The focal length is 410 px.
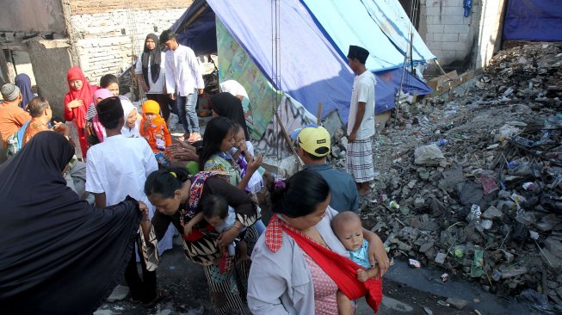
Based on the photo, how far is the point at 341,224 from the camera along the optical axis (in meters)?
1.95

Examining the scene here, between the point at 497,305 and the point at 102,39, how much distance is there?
31.2 ft

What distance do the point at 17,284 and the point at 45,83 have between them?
8.13 meters

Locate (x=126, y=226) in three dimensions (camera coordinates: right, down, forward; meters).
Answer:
(-0.96, 0.43, 2.53)

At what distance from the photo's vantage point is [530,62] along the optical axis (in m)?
9.98

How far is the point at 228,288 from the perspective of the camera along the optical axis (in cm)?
269

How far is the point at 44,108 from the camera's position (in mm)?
4129

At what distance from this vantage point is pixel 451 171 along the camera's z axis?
5.03m

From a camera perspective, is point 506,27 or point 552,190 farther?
point 506,27

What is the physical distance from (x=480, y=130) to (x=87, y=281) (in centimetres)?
578

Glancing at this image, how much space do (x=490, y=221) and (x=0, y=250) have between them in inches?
158

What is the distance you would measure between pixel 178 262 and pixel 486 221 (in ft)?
10.0

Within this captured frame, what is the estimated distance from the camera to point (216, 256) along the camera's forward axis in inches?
102

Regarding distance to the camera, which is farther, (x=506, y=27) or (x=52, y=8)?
(x=506, y=27)

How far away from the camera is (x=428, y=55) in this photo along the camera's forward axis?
931cm

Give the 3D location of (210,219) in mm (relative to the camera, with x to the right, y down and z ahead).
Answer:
(-403, 356, 2318)

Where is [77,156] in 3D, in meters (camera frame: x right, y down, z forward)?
(-2.72, -0.02, 5.44)

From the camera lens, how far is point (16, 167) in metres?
2.25

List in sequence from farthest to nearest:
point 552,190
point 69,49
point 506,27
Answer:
point 506,27, point 69,49, point 552,190

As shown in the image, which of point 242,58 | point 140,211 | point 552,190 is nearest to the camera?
point 140,211

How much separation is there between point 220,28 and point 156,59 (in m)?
1.13

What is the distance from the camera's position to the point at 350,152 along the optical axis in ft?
16.1

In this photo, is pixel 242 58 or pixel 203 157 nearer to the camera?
pixel 203 157
